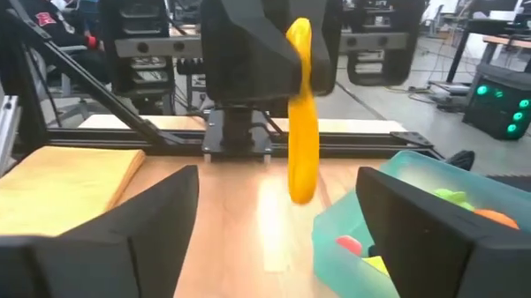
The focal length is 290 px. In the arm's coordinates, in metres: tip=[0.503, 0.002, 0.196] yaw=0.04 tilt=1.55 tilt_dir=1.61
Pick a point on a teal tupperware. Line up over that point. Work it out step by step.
Teal tupperware: pixel (338, 267)
Spot straight below the gripper: below the picture
Gap right in the picture ≈ 0.086 m
Gap up in the picture ≈ 0.116 m
Picture right, in the arm's axes = (cos(yaw), sin(yaw)) = (cos(0.04), sin(0.04)) = (0.999, 0.040)
Picture up, in the arm's axes = (-sin(yaw), cos(yaw)) = (-0.040, 0.999)
Move = gap right * picture right + gap up * picture up = 0.086 * (0.999, 0.040) + 0.116 * (-0.040, 0.999) = (0.081, 0.119) m
Target = tip + move = (0.503, 0.002) + (0.081, 0.119) = (0.584, 0.121) m
Length of the move = sqrt(0.081^2 + 0.119^2) = 0.144 m
Lined up already (within 0.02 m)? 0.144 >= 0.02, so no
